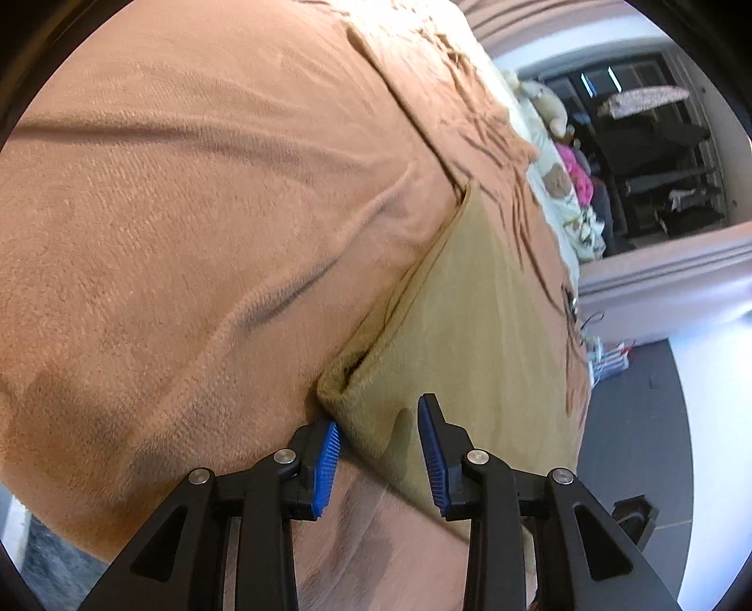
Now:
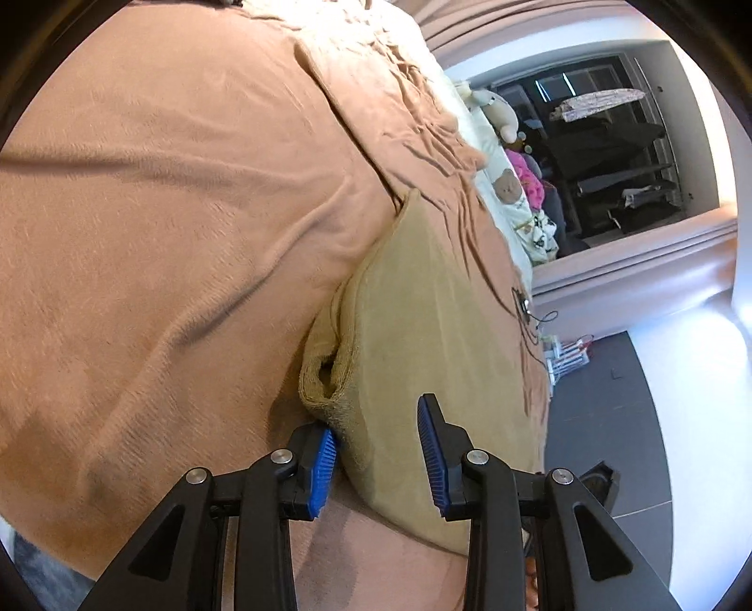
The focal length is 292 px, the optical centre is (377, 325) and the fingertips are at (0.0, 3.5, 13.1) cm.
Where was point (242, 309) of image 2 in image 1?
[312, 291]
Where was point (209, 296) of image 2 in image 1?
[278, 275]
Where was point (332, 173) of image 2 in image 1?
[396, 157]
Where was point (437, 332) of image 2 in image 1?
[497, 327]
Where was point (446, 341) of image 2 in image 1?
[505, 337]
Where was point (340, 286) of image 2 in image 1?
[408, 273]
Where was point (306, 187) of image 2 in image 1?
[372, 170]
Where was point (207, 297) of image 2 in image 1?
[277, 277]
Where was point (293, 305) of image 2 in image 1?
[364, 289]
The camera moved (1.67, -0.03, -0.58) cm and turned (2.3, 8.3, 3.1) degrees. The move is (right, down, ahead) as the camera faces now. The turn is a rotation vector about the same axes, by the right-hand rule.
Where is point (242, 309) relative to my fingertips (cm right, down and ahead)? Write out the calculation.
Same point in image 1: (312, 291)
Lens distortion: too large to triangulate
Depth by eye ≈ 13.0 cm
Right of the camera ≈ -6.5 cm
Down from the camera ≈ -0.8 cm
From the fingertips = (right, down, depth) - fingertips = (-6.5, -0.8, 13.0) - (0.0, 3.5, 13.1) = (-6.5, -4.3, -0.1) cm
Between the fingers? no
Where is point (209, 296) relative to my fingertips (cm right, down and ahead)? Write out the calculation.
Same point in image 1: (278, 275)
Lens distortion: too large to triangulate
Depth by eye ≈ 11.5 cm
Right of the camera ≈ -7.6 cm
Down from the camera ≈ -1.3 cm
From the fingertips = (right, down, depth) - fingertips = (-7.6, -1.3, 11.5) - (0.0, 3.5, 13.1) = (-7.6, -4.8, -1.6) cm
Between the fingers? no
